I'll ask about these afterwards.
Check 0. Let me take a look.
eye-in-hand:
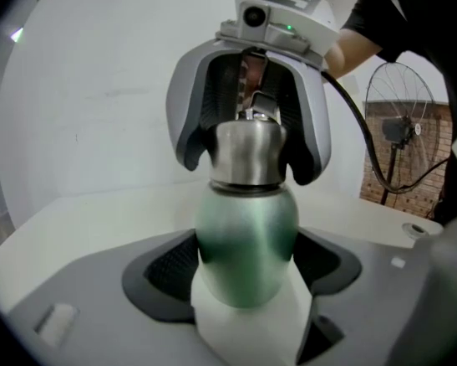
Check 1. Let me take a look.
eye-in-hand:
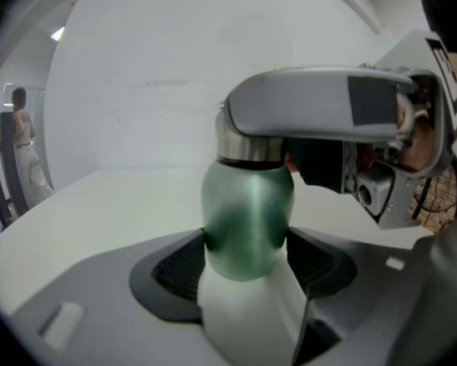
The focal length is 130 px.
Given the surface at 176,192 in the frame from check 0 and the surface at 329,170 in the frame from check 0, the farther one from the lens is the surface at 329,170 in the frame from check 0.
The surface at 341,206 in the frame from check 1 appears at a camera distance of 12.4 inches.
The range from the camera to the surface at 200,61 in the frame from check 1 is 12.0 inches.
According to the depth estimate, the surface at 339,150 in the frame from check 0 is 29.5 inches from the camera.
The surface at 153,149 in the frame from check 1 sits 15.6 inches from the camera.
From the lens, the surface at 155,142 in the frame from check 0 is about 13.6 inches away.
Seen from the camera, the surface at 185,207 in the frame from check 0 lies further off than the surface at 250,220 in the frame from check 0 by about 8.6 inches.
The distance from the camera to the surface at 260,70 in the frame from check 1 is 13.3 inches.
